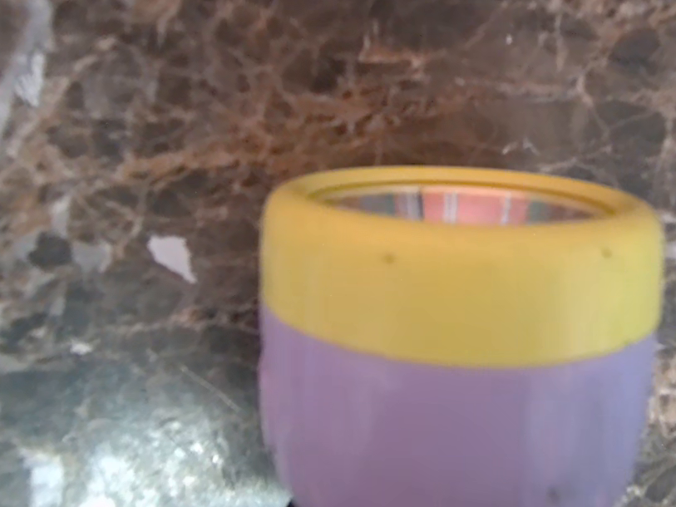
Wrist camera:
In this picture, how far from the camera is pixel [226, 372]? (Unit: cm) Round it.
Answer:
Looks like 10 centimetres.
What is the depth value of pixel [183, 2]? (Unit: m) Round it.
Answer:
About 0.08 metres.
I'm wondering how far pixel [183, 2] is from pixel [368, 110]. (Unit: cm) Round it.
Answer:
~3 centimetres
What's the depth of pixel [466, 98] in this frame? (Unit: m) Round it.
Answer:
Depth: 0.09 metres.
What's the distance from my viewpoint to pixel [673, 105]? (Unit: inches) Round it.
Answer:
3 inches, roughly.
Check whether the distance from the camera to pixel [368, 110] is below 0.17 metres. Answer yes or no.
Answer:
yes
